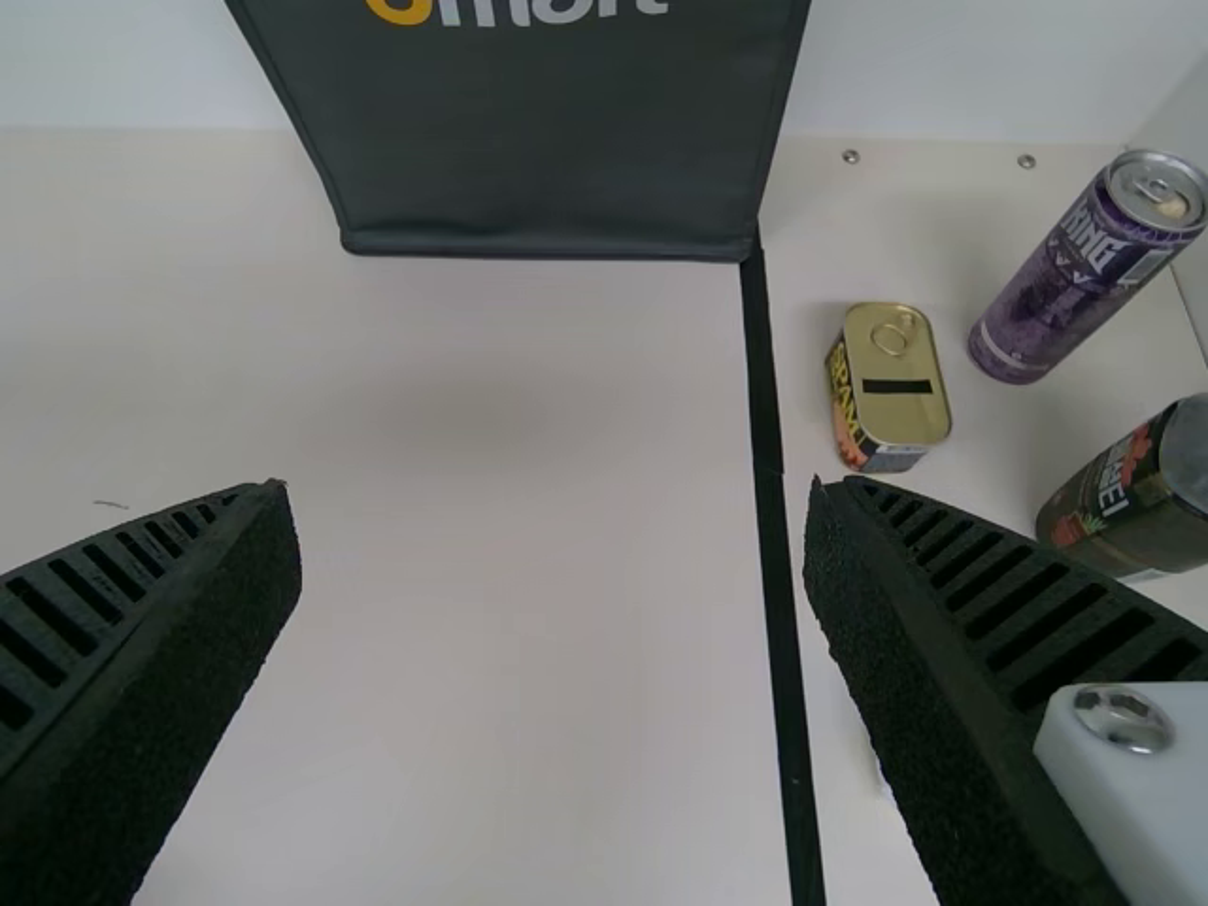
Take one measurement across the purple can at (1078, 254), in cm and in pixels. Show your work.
Real span: about 5.8 cm
Edges: (1053, 228), (1124, 304)
Span in pixels = sqrt((1124 - 1053)^2 + (304 - 228)^2) = 104 px
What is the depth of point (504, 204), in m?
0.496
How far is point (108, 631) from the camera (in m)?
0.078
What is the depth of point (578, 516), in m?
0.457
